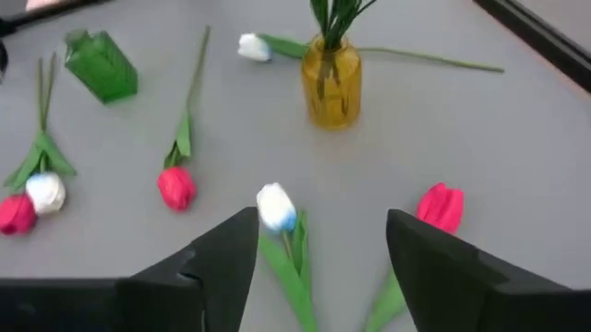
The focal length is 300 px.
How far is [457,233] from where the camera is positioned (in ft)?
0.871

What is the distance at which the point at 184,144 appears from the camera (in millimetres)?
333

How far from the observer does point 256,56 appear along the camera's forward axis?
0.403 metres

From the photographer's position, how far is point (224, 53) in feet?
1.433

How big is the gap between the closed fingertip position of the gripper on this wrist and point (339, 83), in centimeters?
20.8

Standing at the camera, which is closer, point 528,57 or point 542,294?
point 542,294

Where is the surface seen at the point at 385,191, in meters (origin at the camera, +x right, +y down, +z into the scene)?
(0.087, 0.023, 0.296)

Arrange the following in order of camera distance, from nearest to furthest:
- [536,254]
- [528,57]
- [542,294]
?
[542,294] < [536,254] < [528,57]

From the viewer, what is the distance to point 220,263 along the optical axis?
0.218 feet

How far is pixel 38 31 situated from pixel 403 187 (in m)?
0.675

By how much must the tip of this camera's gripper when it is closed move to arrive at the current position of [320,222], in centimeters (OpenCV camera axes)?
(1.2, 3.4, 18.0)

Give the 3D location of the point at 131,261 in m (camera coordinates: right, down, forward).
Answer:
(-0.165, 0.093, 0.297)

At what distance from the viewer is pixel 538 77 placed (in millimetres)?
339

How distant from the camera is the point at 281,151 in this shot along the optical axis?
1.106 ft

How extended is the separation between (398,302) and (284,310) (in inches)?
3.71

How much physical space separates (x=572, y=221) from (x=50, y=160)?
1.834ft

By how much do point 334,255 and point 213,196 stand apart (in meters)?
0.141

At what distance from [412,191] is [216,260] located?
26.1cm

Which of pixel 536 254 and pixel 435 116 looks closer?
pixel 536 254

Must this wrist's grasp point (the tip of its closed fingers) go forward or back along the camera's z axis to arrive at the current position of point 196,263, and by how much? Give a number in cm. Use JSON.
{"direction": "back", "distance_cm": 4.5}

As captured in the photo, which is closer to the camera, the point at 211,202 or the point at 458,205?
the point at 458,205

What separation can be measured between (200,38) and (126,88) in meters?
0.136

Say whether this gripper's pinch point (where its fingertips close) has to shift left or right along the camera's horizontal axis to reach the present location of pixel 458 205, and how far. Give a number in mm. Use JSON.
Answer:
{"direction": "right", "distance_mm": 127}

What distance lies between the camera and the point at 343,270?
0.867 ft

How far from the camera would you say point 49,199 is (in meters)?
0.320

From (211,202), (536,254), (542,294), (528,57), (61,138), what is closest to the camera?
(542,294)

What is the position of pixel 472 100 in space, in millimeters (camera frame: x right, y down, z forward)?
(197, -76, 335)
